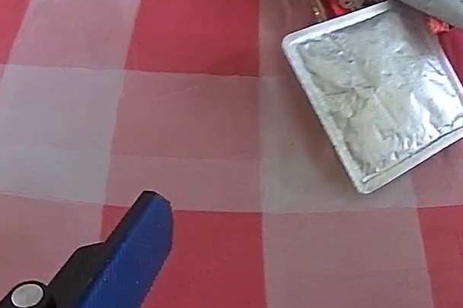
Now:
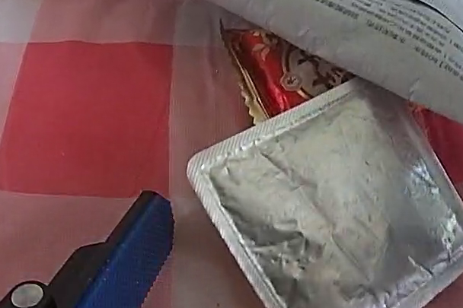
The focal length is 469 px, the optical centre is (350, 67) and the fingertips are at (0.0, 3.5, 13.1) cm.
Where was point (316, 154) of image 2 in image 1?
[365, 43]
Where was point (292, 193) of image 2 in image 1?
[349, 65]
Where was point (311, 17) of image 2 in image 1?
out of view
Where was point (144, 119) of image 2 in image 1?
[242, 27]
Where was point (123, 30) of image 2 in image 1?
out of view
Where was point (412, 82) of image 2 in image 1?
[428, 0]
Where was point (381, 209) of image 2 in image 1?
[407, 82]
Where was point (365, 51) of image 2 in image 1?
out of view
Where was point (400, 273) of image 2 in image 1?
[418, 127]
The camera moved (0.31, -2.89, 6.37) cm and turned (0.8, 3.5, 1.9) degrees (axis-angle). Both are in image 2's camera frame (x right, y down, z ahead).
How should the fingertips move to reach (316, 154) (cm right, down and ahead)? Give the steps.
Same point in image 1: (365, 43)
Lens distortion: small
With the camera's turn undone = (365, 43) rotated by (-0.8, -3.5, -1.9) degrees = (336, 50)
Parallax in y = 50 - 154 = -104 px
Pixels from centre = 50 - 67 = -17 px
Depth = (focal length × move down - pixels from centre × move ahead) / parallax = (469 × (-2.89) - (-17) × 6.37) / (-104) = (-1355.41 - (-108.29)) / (-104) = -1247.12 / (-104) = 12.0 cm
Right of the camera = (x - centre x) × depth / focal length = (316 - 350) × 12.0 / 469 = -0.9 cm
Down from the camera = (y - centre y) × depth / focal length = (154 - 67) × 12.0 / 469 = 2.2 cm
Offset = (right, down, depth) - fingertips = (-0.9, 2.2, 12.0) - (0.0, 3.5, 13.1) = (-0.9, -1.3, -1.1) cm
Would closing now pinch that exact spot? maybe
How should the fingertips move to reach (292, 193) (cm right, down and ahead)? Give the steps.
Same point in image 1: (349, 65)
Lens distortion: small
With the camera's turn undone = (349, 65) rotated by (-0.8, -3.5, -1.9) degrees = (320, 72)
Parallax in y = 72 - 193 = -121 px
Pixels from centre = 72 - 67 = 5 px
Depth = (focal length × move down - pixels from centre × move ahead) / parallax = (469 × (-2.89) - 5 × 6.37) / (-121) = (-1355.41 - 31.85) / (-121) = -1387.26 / (-121) = 11.5 cm
Right of the camera = (x - centre x) × depth / focal length = (292 - 350) × 11.5 / 469 = -1.4 cm
Down from the camera = (y - centre y) × depth / focal length = (193 - 67) × 11.5 / 469 = 3.1 cm
Offset = (right, down, depth) - fingertips = (-1.4, 3.1, 11.5) - (0.0, 3.5, 13.1) = (-1.4, -0.4, -1.6) cm
Would closing now pinch that exact spot? yes
